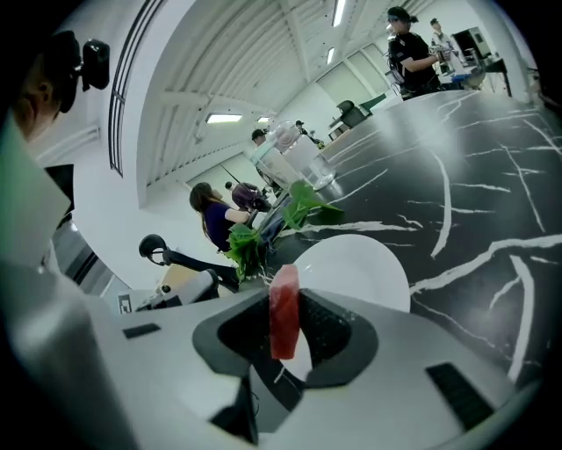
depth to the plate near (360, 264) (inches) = 4.8
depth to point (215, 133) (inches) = 109.7
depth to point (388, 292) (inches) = 3.3
